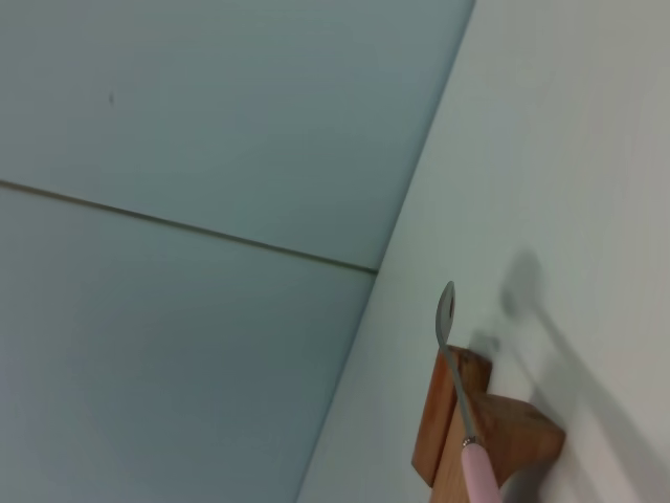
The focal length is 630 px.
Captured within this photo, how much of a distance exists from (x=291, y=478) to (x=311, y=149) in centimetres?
28.8

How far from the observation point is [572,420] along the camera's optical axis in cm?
22.3

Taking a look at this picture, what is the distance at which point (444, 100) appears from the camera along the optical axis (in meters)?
0.449

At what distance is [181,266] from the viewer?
0.470 meters

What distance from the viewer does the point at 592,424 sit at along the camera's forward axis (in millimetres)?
212

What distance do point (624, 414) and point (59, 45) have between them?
39.1 cm

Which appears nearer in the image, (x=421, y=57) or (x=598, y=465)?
(x=598, y=465)

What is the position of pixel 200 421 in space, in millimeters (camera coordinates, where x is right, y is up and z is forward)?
(-114, -136, 515)

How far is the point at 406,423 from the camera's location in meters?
0.366

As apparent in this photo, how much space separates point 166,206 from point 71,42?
12.2cm

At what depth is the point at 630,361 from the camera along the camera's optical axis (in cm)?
20.2

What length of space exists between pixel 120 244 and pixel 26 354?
111 mm

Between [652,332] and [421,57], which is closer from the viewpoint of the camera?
[652,332]

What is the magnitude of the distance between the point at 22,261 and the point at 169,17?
198 mm

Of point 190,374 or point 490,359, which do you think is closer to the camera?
point 490,359

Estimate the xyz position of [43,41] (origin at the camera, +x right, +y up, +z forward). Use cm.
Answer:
(-19.2, 13.6, 41.1)

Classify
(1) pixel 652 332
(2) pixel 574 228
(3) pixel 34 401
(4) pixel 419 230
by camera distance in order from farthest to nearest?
(3) pixel 34 401 > (4) pixel 419 230 > (2) pixel 574 228 > (1) pixel 652 332

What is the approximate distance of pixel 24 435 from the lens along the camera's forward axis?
0.498 m

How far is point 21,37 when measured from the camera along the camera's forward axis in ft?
1.338

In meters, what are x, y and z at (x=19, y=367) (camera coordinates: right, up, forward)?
(-0.240, -0.085, 0.476)

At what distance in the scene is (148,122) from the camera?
0.435m

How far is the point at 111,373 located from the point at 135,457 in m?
0.081

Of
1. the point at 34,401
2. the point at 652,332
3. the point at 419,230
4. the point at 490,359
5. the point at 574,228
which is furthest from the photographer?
the point at 34,401
